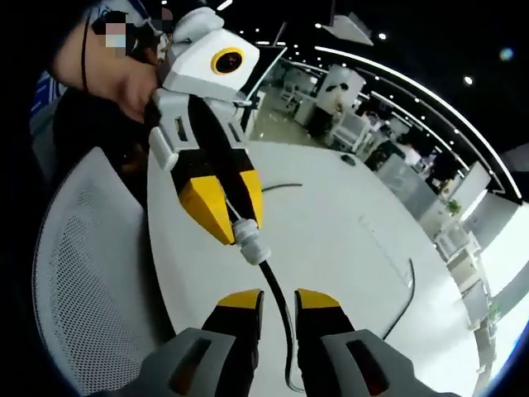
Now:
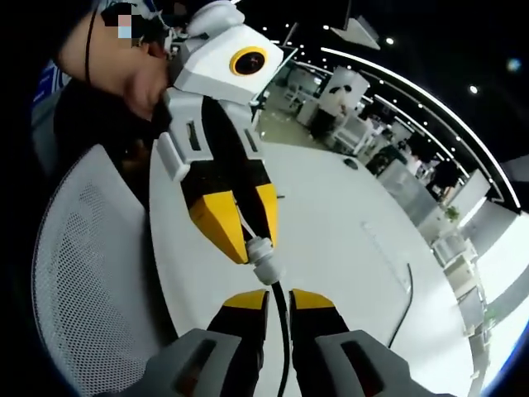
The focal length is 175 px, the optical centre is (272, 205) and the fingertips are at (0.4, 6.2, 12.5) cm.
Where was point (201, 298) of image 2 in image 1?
[200, 297]
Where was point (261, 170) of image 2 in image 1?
[244, 158]
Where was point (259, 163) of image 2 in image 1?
[243, 152]
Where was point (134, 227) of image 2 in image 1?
[133, 227]
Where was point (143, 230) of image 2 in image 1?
[142, 229]
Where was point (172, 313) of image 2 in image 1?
[169, 311]
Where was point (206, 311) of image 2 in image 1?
[204, 309]
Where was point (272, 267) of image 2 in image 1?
[257, 247]
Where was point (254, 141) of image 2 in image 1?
[238, 132]
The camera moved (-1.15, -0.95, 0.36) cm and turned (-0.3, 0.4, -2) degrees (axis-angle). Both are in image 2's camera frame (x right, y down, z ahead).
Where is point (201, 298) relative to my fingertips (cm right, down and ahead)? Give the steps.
In image 1: (200, 297)
Lens distortion: too large to triangulate
Depth ~ 21.9 cm
Right of the camera ~ -10.6 cm
Down from the camera ~ 14.0 cm
Offset = (right, down, depth) - fingertips = (-10.6, 14.0, 21.9) - (0.4, 6.2, 12.5) = (-11.0, 7.8, 9.4) cm
Is that point where the fingertips would close? no
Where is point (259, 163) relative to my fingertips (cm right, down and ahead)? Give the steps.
In image 1: (243, 152)
Lens distortion: small
Corrected for the turn = (243, 152) rotated by (0.3, -0.4, 2) degrees = (244, 150)
Parallax in x = 244 - 259 = -15 px
Pixels from centre = 244 - 272 = -28 px
Depth = (focal length * move right - pixels from centre * move ahead) / parallax = (175 * (-1.15) - (-28) * 0.36) / (-15) = (-201.25 - (-10.08)) / (-15) = -191.17 / (-15) = 12.7 cm
Right of the camera = (x - centre x) * depth / focal length = (259 - 272) * 12.7 / 175 = -0.9 cm
Down from the camera = (y - centre y) * depth / focal length = (163 - 205) * 12.7 / 175 = -3.0 cm
Offset = (right, down, depth) - fingertips = (-0.9, -3.0, 12.7) - (0.4, 6.2, 12.5) = (-1.3, -9.2, 0.2) cm
Is that point where the fingertips would close? no
